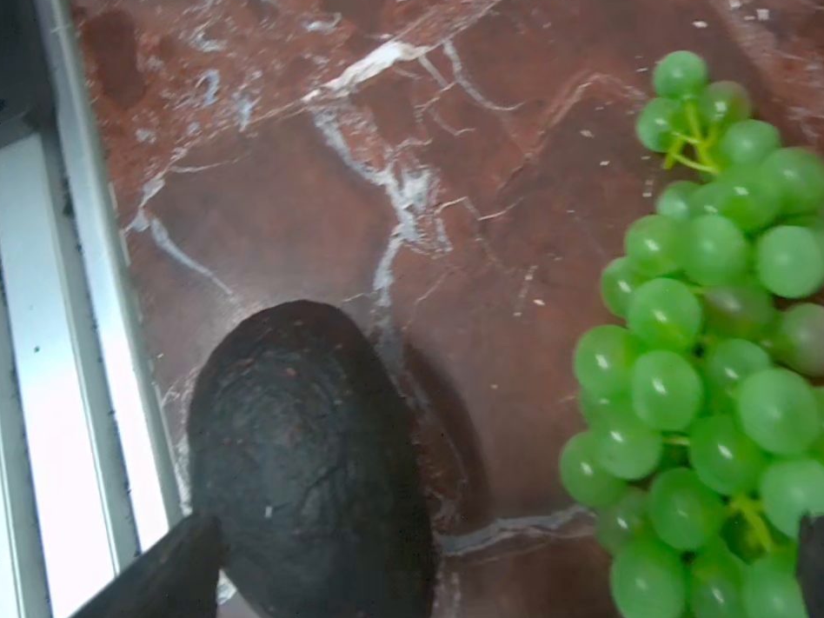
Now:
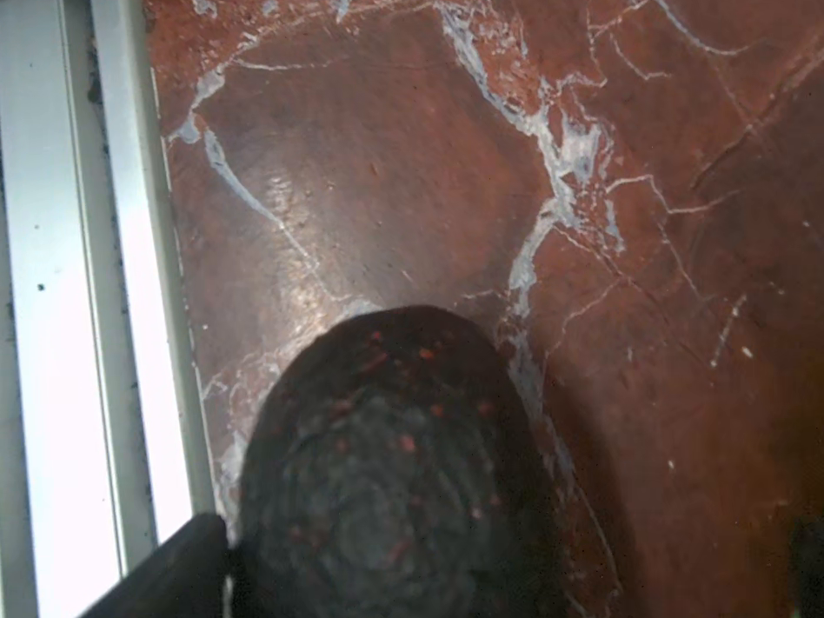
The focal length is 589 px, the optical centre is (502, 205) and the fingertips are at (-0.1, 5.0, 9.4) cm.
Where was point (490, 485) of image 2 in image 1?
[345, 385]
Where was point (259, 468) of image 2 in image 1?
[198, 414]
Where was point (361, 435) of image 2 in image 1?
[260, 374]
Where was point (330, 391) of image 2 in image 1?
[239, 355]
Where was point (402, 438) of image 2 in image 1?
[287, 370]
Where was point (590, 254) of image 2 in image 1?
[428, 256]
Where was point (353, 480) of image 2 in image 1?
[259, 399]
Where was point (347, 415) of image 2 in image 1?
[251, 366]
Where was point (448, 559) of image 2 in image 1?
[322, 429]
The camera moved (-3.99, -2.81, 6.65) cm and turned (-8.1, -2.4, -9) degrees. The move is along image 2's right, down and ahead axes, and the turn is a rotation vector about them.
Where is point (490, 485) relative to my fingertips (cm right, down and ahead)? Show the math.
In image 1: (345, 385)
Lens distortion: small
Without the rotation = (345, 385) rotated by (8.1, 2.4, 9) degrees = (357, 273)
Shift in y = 273 - 485 = -212 px
Pixels from centre = 273 - 205 = 68 px
Depth = (focal length · move down - pixels from centre · move ahead) / shift = (589 · (-2.81) - 68 · 6.65) / (-212) = (-1655.09 - 452.2) / (-212) = -2107.29 / (-212) = 9.9 cm
Right of the camera ≈ -0.2 cm
Down from the camera ≈ 4.4 cm
From the fingertips = (right, down, depth) - fingertips = (-0.2, 4.4, 9.9) - (-0.1, 5.0, 9.4) = (-0.1, -0.6, 0.5) cm
If I closed now, would that point be between the fingertips? maybe
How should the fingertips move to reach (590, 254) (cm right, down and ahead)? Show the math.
In image 1: (428, 256)
Lens distortion: small
Without the rotation = (428, 256) rotated by (8.1, 2.4, 9) degrees = (452, 163)
Shift in x = 452 - 590 = -138 px
Pixels from centre = 452 - 502 = -50 px
Depth = (focal length · move right - pixels from centre · move ahead) / shift = (589 · (-3.99) - (-50) · 6.65) / (-138) = (-2350.11 - (-332.5)) / (-138) = -2017.61 / (-138) = 14.6 cm
Right of the camera = (x - centre x) · depth / focal length = (590 - 502) · 14.6 / 589 = 2.2 cm
Down from the camera = (y - centre y) · depth / focal length = (254 - 205) · 14.6 / 589 = 1.2 cm
From the fingertips = (right, down, depth) - fingertips = (2.2, 1.2, 14.6) - (-0.1, 5.0, 9.4) = (2.3, -3.8, 5.2) cm
If I closed now, would that point be between the fingertips? no
